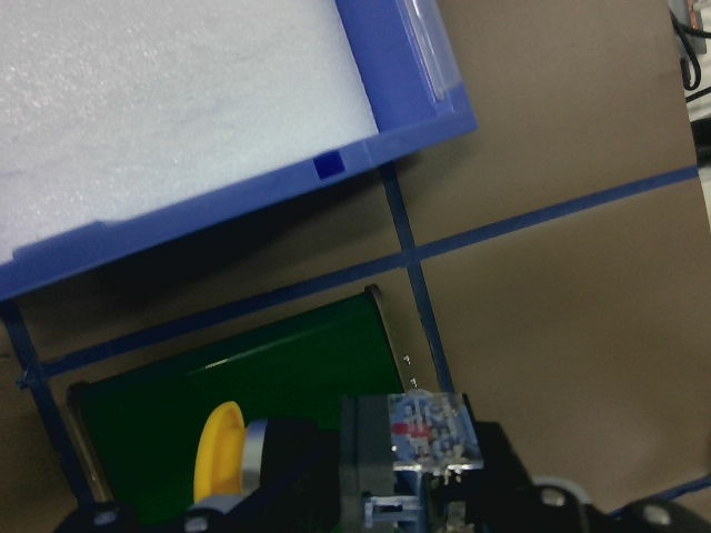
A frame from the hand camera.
**If you measured straight from the point at 307,205 to the point at 18,452 with a ruler, what would you get?**
22.2 cm.

**I need the actual distance from the point at 644,161 to the point at 597,412, not the on-screen one.**
18.6 cm.

**Could you estimate how far the point at 307,205 is from the camera?**
32.0 cm.

**Of the point at 644,161 and the point at 18,452, which is a longer way from the camera?**
The point at 644,161.

**Work out how far the point at 208,516 is from the camera's viewpoint.**
10.4 cm.

**The point at 597,412: how much farther than the point at 52,48?**
12.5 cm.

